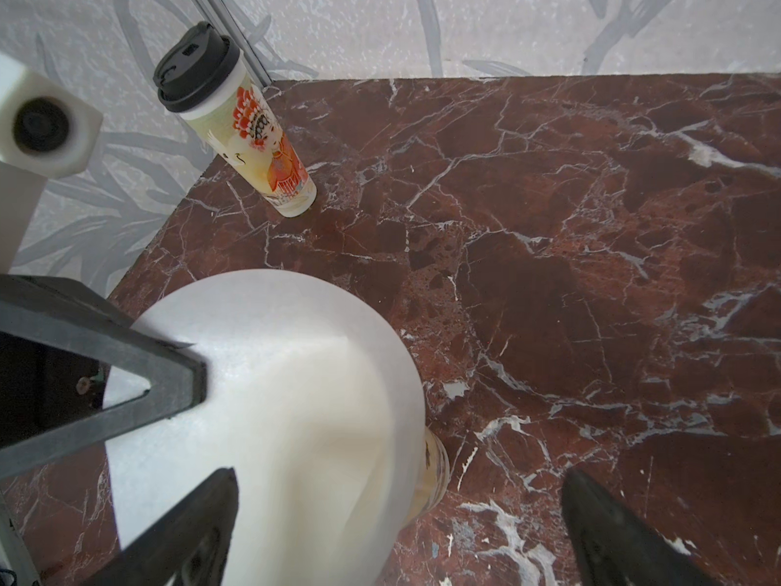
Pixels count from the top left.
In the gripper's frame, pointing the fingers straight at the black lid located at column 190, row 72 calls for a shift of 7.3 in to the left and 4.9 in up.
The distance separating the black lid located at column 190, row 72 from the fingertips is 14.1 in.
